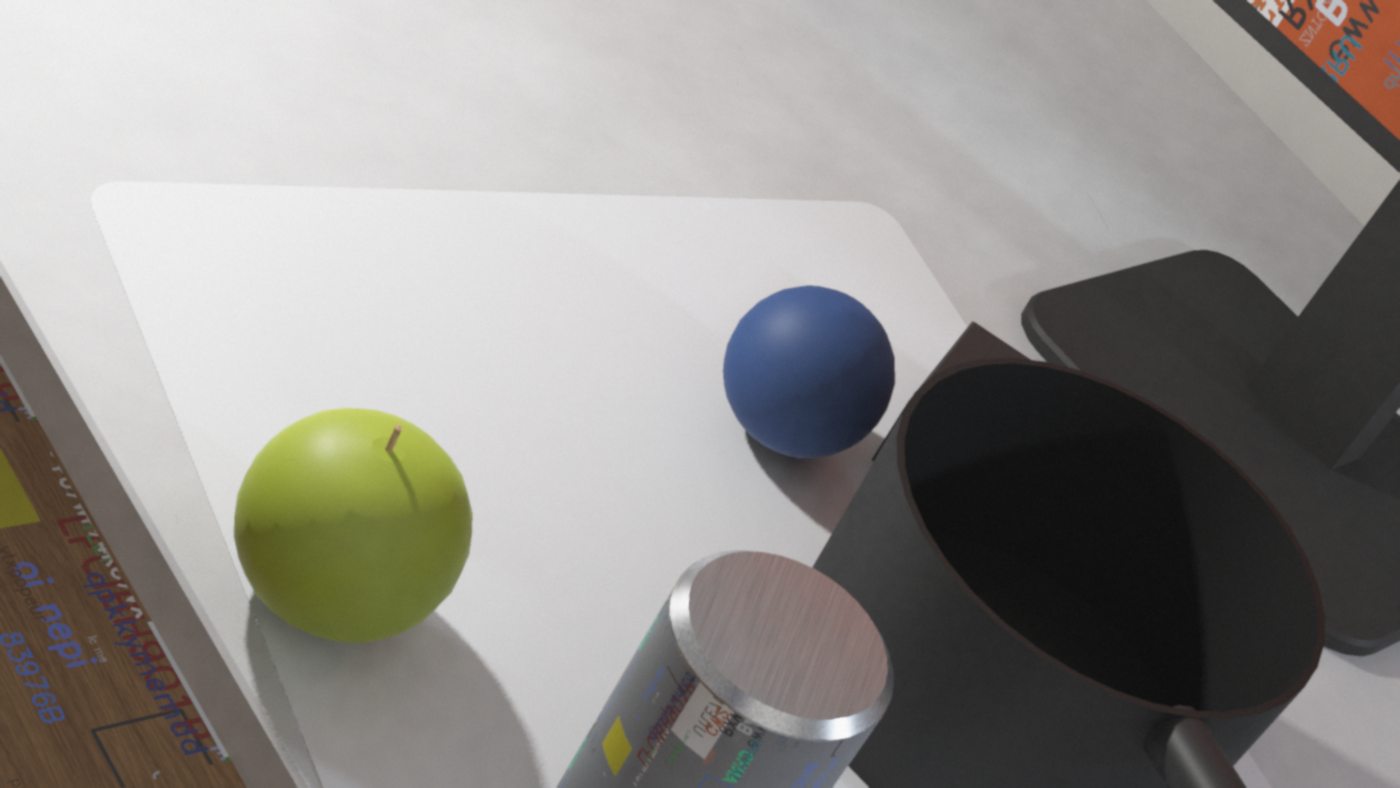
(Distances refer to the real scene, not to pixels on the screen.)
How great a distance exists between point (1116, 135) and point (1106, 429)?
1.220 feet

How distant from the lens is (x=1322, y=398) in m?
1.15

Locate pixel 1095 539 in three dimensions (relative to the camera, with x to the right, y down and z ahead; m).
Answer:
(0.155, 0.057, 1.007)

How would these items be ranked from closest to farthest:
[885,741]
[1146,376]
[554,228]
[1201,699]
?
1. [885,741]
2. [1201,699]
3. [554,228]
4. [1146,376]

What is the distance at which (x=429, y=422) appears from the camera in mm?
947

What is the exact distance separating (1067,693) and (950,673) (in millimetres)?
41

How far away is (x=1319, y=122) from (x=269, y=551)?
752 mm

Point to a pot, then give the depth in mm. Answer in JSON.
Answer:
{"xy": [1078, 576], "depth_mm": 1017}

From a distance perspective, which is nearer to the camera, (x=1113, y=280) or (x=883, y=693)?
(x=883, y=693)

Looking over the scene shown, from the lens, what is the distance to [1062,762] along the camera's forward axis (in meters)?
0.86

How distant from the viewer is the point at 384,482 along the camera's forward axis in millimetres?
810

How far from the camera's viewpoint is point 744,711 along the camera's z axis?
0.75 metres

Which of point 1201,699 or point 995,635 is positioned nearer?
point 995,635

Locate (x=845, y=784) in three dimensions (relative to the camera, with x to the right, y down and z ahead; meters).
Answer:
(0.051, 0.137, 0.898)

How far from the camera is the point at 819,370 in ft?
3.19

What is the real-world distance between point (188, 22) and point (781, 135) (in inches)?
11.04

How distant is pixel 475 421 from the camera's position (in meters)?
0.96

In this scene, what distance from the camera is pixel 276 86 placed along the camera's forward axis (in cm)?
105.9
